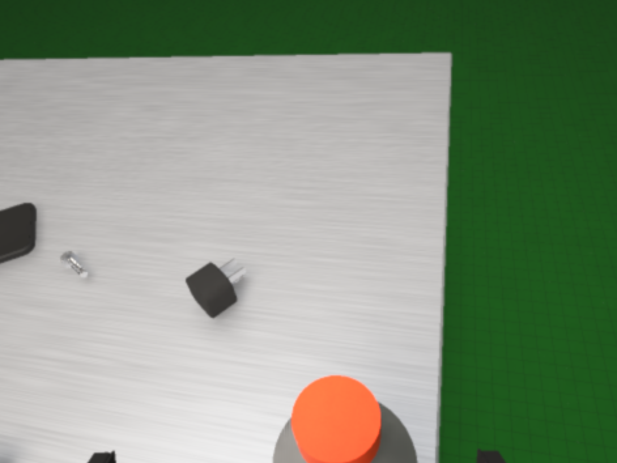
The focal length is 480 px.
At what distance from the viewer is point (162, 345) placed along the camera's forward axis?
13.98 inches

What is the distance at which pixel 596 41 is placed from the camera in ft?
6.542

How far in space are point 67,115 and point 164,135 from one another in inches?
6.31

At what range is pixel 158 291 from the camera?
393 mm

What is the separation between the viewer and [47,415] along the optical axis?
326mm

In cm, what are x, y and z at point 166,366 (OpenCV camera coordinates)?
(-10.2, 9.7, 34.2)

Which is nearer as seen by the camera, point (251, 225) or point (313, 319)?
point (313, 319)

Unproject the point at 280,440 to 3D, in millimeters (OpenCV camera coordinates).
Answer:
(-12, 85, 195)

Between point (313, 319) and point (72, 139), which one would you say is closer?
point (313, 319)

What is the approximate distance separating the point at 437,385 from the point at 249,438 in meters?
0.125

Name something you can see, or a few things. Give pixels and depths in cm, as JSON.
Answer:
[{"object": "charger", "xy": [215, 287], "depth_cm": 35.0}, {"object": "bolt", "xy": [72, 262], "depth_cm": 41.4}]

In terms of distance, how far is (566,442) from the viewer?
36.73 inches

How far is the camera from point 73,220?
470 mm

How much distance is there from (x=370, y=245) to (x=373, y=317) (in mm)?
72

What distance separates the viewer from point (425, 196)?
43.5cm

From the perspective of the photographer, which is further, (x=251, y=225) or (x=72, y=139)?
(x=72, y=139)

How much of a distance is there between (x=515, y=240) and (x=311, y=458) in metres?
1.280

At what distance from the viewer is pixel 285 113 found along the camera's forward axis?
0.561 metres
